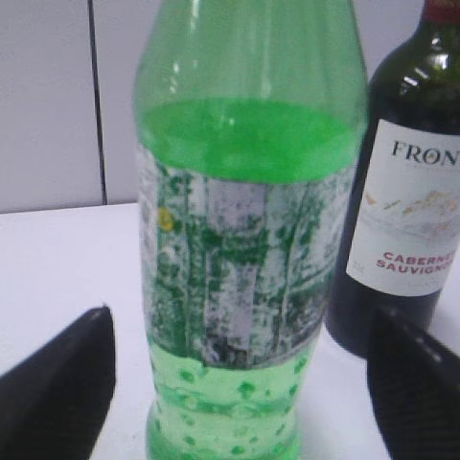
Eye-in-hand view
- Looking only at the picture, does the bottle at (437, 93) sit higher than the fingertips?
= yes
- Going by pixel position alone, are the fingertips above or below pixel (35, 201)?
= below
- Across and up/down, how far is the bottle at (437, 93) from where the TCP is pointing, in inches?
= right: 3.3 and up: 2.0
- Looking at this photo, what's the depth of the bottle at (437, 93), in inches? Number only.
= 7.8
